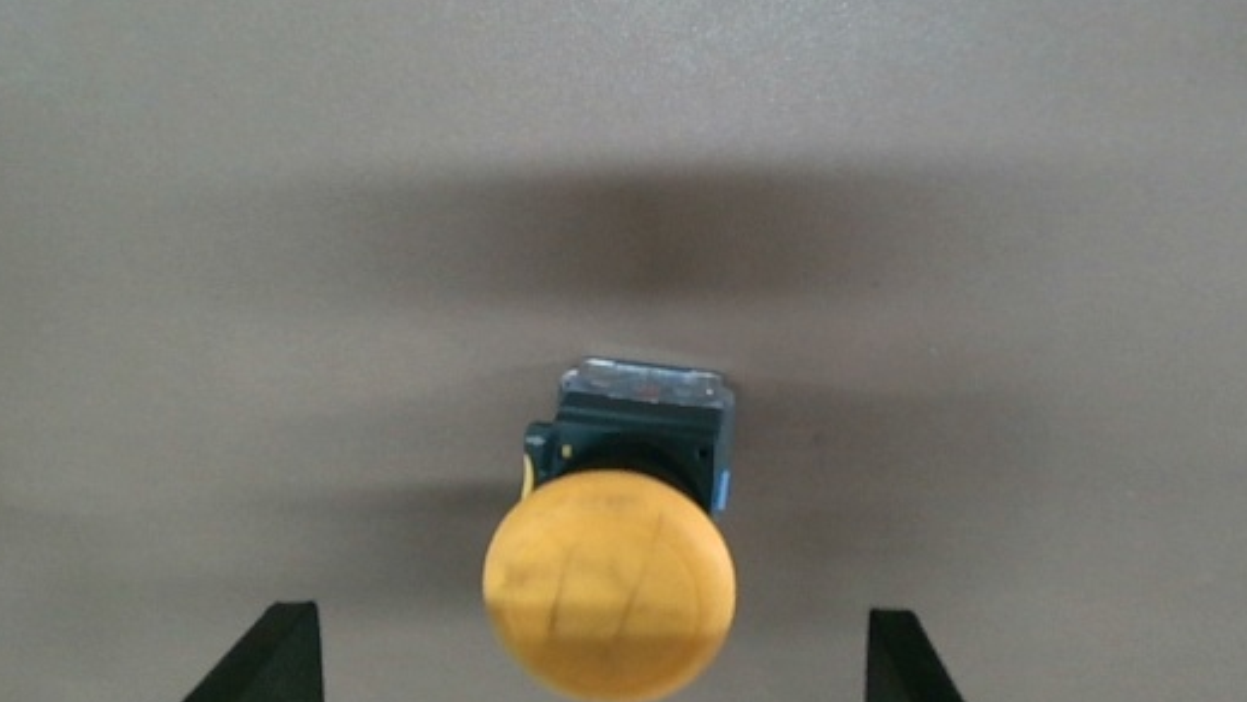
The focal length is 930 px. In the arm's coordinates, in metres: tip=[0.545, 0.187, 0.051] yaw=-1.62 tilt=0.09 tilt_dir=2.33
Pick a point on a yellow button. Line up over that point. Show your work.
Yellow button: at (606, 573)
Going straight down, the gripper lands at: (603, 633)
Error right in the picture ≈ 0.003 m
Error up in the picture ≈ 0.021 m
Picture right, in the arm's axes = (cos(yaw), sin(yaw)) = (cos(-1.62), sin(-1.62)) = (-0.049, -0.999)
Picture up, in the arm's axes = (-sin(yaw), cos(yaw)) = (0.999, -0.049)
Move = error right * picture right + error up * picture up = 0.003 * (-0.049, -0.999) + 0.021 * (0.999, -0.049) = (0.021, -0.004) m
Goal = tip + move = (0.545, 0.187) + (0.021, -0.004) = (0.566, 0.183) m
Length of the move = sqrt(0.021^2 + (-0.004)^2) = 0.021 m
Lined up before moving (within 0.02 m)? 0.021 >= 0.02, so no
